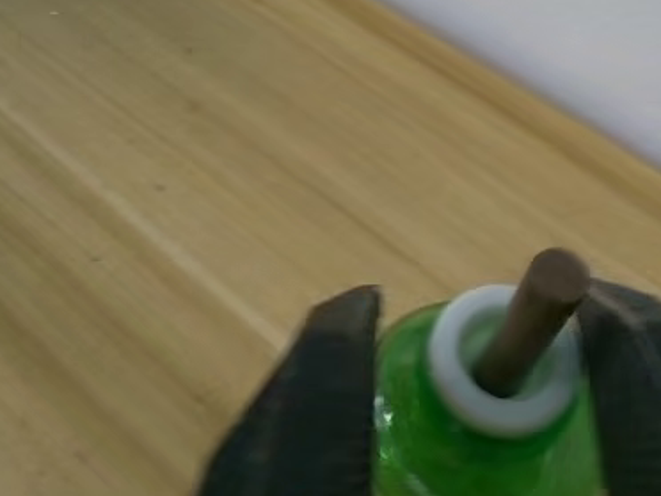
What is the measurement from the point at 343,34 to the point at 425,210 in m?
0.081

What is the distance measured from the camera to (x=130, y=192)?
179mm

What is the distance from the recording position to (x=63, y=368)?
0.148 meters

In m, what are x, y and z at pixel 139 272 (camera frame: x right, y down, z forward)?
(-0.043, 0.006, 0.165)

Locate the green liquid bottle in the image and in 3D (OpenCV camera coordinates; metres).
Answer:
(471, 489), at (0.020, 0.035, 0.098)

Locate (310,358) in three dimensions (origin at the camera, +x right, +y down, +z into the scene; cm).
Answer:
(-0.2, 1.2, 7.8)

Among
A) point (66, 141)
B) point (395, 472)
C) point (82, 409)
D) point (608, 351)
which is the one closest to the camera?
point (608, 351)

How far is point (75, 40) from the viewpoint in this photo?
214 mm

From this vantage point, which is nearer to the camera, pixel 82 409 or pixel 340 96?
pixel 82 409

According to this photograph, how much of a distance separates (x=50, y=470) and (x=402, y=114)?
14.0 centimetres

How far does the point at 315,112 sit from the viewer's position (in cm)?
21.4

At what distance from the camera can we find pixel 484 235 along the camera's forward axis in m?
0.194

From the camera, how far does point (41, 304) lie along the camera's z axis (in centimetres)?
15.7

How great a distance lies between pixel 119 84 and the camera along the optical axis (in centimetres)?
20.4

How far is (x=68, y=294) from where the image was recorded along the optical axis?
0.158 metres

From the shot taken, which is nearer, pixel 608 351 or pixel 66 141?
pixel 608 351

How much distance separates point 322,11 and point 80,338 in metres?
0.147

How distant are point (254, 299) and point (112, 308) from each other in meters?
0.031
